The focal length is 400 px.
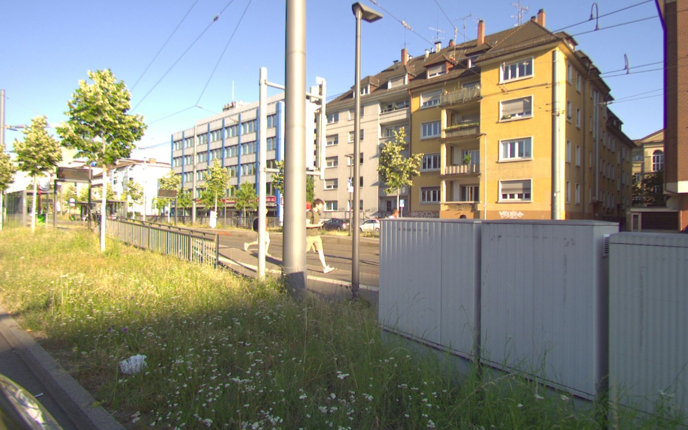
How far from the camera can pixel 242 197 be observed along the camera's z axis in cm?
5661

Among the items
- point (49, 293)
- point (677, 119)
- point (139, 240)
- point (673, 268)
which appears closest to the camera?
point (673, 268)

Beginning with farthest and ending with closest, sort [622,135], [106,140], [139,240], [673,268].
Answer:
1. [622,135]
2. [139,240]
3. [106,140]
4. [673,268]

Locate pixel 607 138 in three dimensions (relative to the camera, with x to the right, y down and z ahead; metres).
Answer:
(30.42, -8.58, 45.62)

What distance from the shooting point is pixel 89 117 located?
1115 centimetres

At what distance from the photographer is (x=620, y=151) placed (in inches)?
2009

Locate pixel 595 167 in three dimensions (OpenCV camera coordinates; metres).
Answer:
(25.70, -4.75, 40.43)

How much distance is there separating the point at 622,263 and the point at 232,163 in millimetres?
68222

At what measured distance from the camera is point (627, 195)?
5537 cm

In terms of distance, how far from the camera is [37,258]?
459 inches

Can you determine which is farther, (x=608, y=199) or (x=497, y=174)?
(x=608, y=199)

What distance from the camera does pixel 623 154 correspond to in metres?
53.5

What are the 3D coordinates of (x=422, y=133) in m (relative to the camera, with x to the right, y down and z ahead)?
(8.38, -8.36, 42.18)

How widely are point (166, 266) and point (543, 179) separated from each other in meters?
29.7

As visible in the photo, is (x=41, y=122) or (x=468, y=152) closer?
(x=41, y=122)

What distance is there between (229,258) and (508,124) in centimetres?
2854

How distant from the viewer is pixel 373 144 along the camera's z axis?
1823 inches

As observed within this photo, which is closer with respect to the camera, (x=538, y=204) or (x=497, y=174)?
(x=538, y=204)

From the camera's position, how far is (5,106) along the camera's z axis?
28.3m

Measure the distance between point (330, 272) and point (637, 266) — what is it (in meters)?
7.94

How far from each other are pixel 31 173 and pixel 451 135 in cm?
3107

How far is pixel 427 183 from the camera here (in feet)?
136

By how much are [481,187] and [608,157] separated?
21.8 metres
